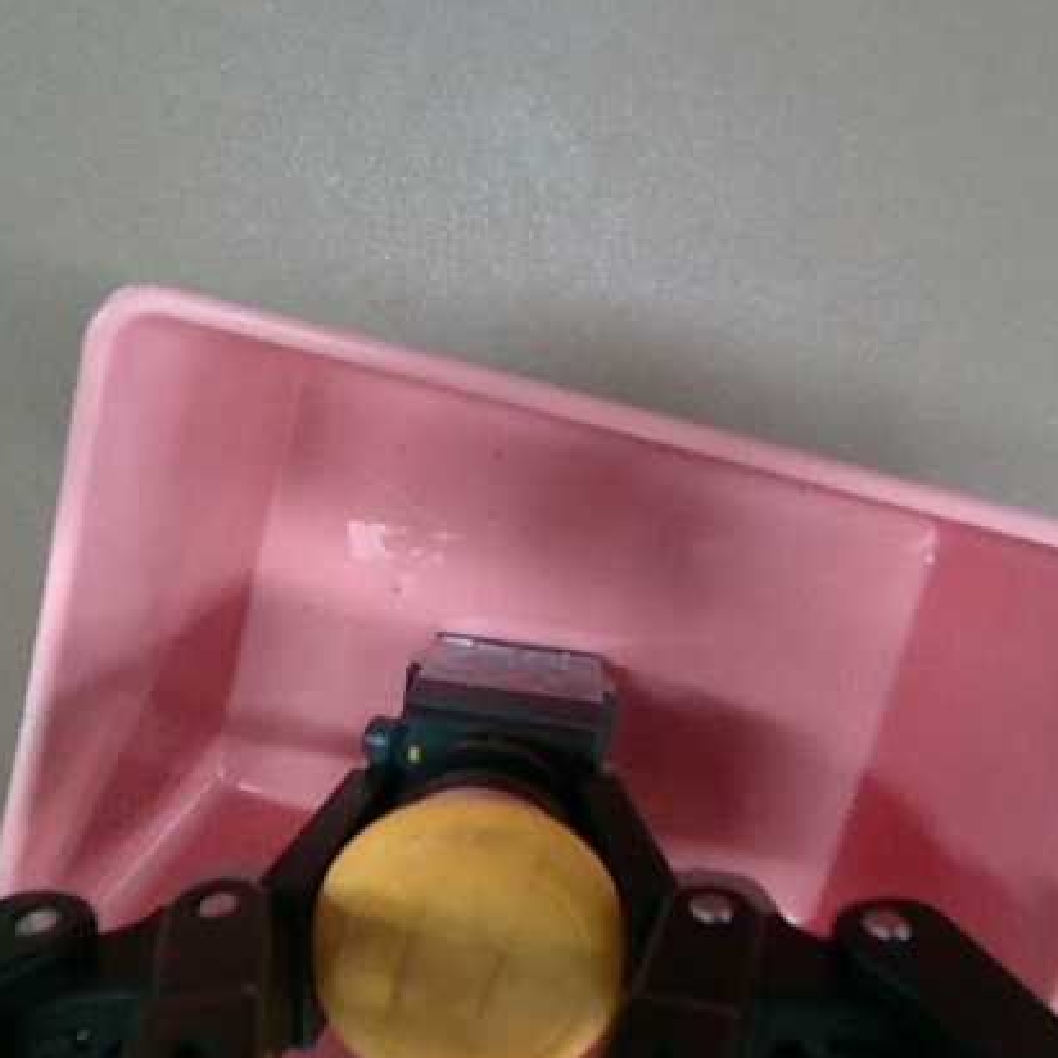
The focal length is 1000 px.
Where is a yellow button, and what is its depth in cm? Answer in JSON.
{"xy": [466, 959], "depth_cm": 11.7}
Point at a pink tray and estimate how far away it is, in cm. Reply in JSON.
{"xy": [905, 689], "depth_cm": 19.1}
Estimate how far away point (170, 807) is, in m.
0.179
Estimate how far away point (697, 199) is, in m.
0.184
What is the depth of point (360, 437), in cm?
18.9
